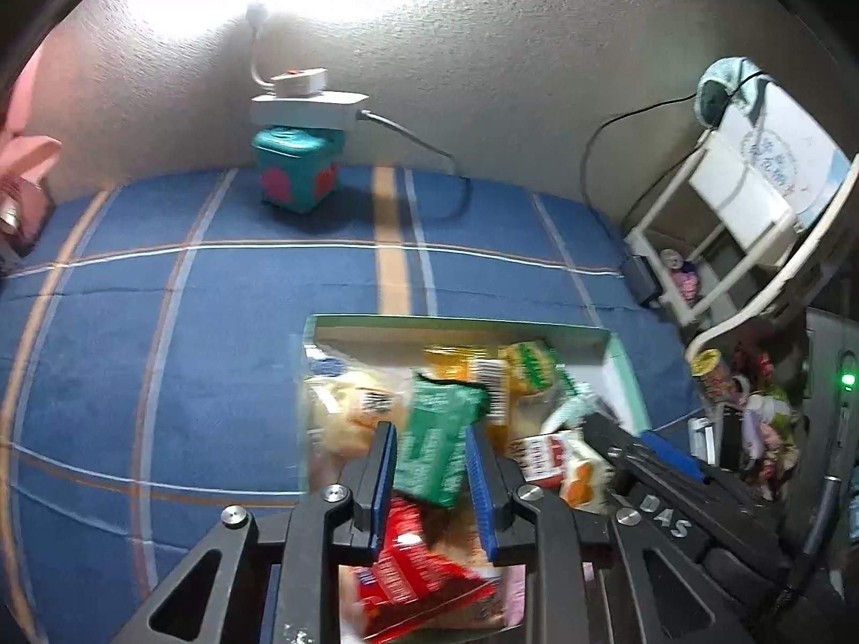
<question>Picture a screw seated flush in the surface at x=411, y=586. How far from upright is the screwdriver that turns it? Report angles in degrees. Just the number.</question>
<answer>16</answer>
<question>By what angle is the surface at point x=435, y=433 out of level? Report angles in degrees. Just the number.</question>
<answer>33</answer>
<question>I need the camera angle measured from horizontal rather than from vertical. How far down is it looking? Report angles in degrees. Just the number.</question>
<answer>53</answer>
